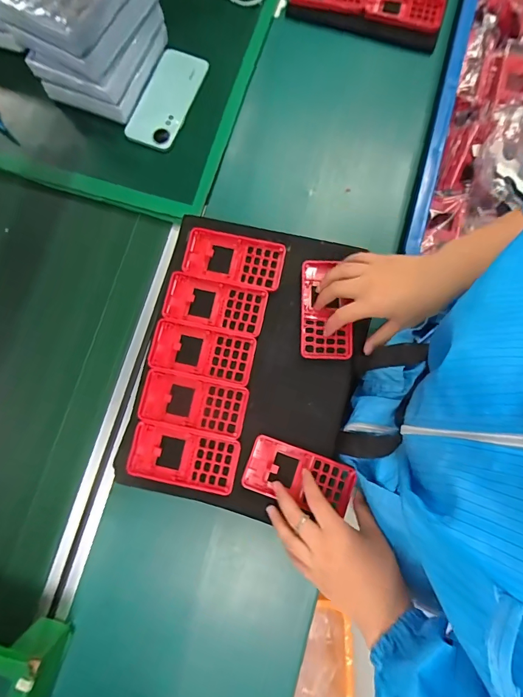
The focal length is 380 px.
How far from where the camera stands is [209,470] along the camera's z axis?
17.50 inches

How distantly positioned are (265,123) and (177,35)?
0.21 m

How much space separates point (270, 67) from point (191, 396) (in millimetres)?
609

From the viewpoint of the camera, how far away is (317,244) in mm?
497

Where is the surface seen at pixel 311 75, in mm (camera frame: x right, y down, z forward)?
(91, -495, 688)

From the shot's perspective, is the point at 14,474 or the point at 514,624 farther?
the point at 14,474

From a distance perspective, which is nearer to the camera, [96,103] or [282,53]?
[96,103]

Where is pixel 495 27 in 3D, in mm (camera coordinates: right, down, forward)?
(373, -511, 603)

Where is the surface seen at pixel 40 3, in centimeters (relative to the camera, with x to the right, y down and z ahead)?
(-26.8, -41.8, 45.9)

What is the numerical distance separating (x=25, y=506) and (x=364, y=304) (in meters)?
0.57

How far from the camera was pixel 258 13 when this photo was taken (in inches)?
24.21

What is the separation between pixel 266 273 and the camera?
48.5 cm

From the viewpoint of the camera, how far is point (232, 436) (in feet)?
1.46

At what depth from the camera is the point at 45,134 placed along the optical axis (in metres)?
0.58

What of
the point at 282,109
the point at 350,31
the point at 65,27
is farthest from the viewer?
the point at 282,109

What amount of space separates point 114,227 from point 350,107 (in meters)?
0.52

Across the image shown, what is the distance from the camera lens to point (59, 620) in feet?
1.55

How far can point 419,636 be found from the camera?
308mm

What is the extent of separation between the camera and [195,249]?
1.607 ft

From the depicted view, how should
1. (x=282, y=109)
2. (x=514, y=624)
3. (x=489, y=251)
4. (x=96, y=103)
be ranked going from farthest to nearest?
(x=282, y=109) → (x=96, y=103) → (x=489, y=251) → (x=514, y=624)

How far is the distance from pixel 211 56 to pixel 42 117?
0.28 m

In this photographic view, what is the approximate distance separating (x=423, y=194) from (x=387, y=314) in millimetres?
208

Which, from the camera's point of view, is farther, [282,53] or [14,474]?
[282,53]
